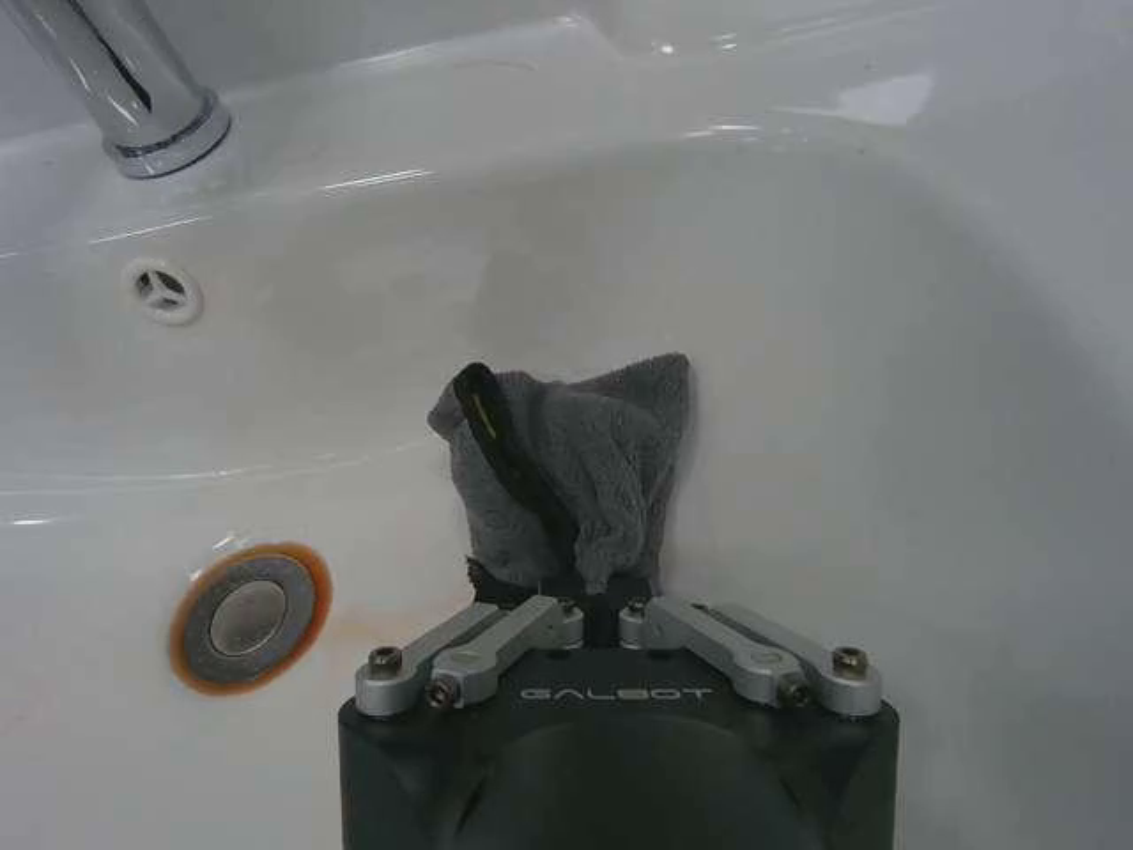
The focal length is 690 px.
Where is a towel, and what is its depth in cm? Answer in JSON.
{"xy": [570, 471], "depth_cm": 21.3}
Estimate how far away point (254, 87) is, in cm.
29.3
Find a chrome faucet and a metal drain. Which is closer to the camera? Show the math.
Chrome faucet: at (119, 82), depth ~ 24.6 cm
Metal drain: at (245, 618), depth ~ 28.0 cm
Depths: 24.6 < 28.0
Answer: chrome faucet
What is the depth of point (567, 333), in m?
0.254
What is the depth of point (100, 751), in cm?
25.9
